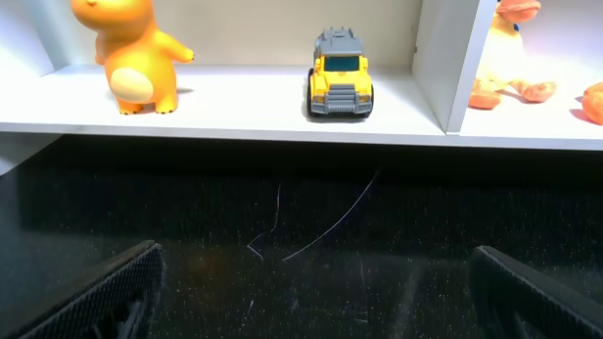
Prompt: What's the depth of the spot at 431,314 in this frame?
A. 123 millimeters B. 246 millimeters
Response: B

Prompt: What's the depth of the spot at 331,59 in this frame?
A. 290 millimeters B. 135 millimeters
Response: A

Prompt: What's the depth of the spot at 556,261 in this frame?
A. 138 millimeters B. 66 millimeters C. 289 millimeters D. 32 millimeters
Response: C

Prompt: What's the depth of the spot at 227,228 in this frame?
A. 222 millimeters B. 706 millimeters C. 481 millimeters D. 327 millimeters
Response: D

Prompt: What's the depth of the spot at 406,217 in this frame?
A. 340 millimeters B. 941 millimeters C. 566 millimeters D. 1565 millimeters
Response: A

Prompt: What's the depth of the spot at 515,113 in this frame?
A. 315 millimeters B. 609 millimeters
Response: A

